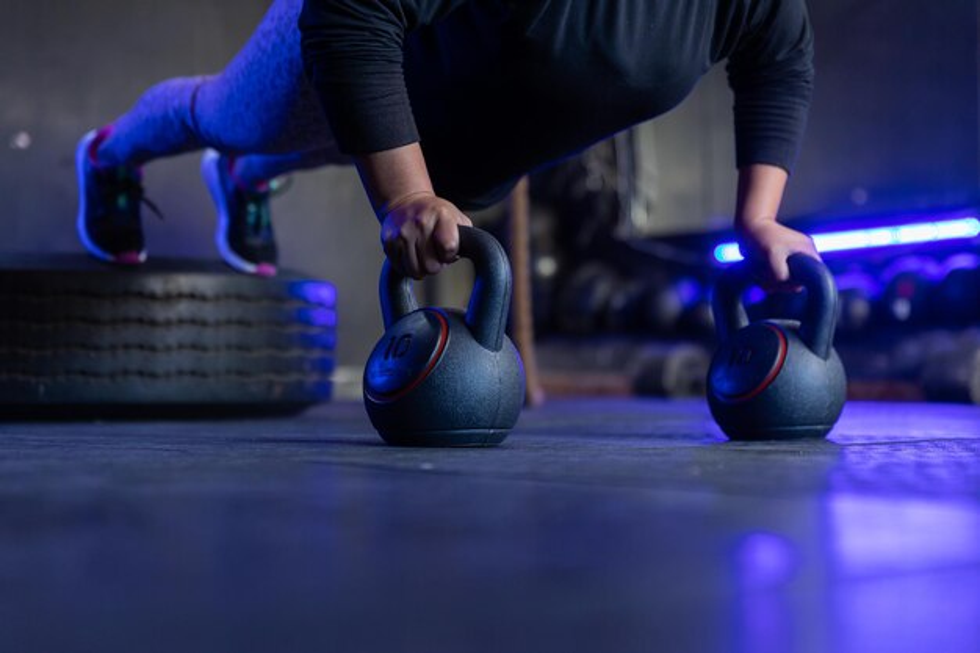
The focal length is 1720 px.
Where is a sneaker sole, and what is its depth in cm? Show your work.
Pixel: (83, 207)
Endpoints: (82, 137), (111, 262)
Size in the image = √((111 − 82)² + (262 − 137)²) = 128 px
Real size ≈ 21.1 cm
Depth = focal length × real size ÷ size in the image = 1720 × 21.1 ÷ 128 = 283.5 cm
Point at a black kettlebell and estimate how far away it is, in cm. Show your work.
Pixel: (446, 359)
Endpoints: (423, 445), (482, 232)
Size in the image = √((482 − 423)² + (445 − 232)²) = 221 px
Real size ≈ 25.1 cm
Depth = focal length × real size ÷ size in the image = 1720 × 25.1 ÷ 221 = 195.3 cm
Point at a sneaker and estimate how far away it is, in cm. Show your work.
Pixel: (108, 207)
Endpoints: (90, 132), (124, 263)
Size in the image = √((124 − 90)² + (263 − 132)²) = 135 px
Real size ≈ 22.3 cm
Depth = focal length × real size ÷ size in the image = 1720 × 22.3 ÷ 135 = 284.1 cm
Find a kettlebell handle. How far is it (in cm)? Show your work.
Pixel: (479, 299)
Endpoints: (381, 295), (511, 285)
Size in the image = √((511 − 381)² + (295 − 285)²) = 130 px
Real size ≈ 14.7 cm
Depth = focal length × real size ÷ size in the image = 1720 × 14.7 ÷ 130 = 194.5 cm
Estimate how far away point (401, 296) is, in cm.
204.3
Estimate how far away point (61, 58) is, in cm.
331.7
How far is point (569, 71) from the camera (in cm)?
212.4
